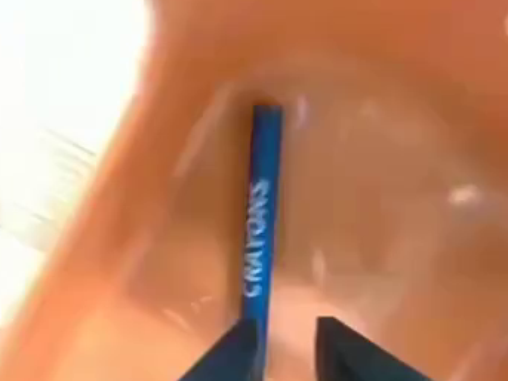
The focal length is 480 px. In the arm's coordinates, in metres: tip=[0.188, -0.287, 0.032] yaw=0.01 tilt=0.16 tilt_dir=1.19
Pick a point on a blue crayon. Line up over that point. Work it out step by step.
Blue crayon: at (261, 209)
Spot straight below the gripper: (274, 289)
Offset right in the picture ≈ -0.005 m
Offset up in the picture ≈ 0.025 m
Picture right, in the arm's axes = (cos(yaw), sin(yaw)) = (cos(0.01), sin(0.01)) = (1.000, 0.010)
Picture up, in the arm's axes = (-sin(yaw), cos(yaw)) = (-0.010, 1.000)
Move = offset right × picture right + offset up × picture up = -0.005 × (1.000, 0.010) + 0.025 × (-0.010, 1.000) = (-0.005, 0.025) m
Goal = tip + move = (0.188, -0.287) + (-0.005, 0.025) = (0.183, -0.262) m
Length of the move = √((-0.005)² + 0.025²) = 0.025 m
Lined up already (within 0.02 m)? 0.025 ≥ 0.02, so no
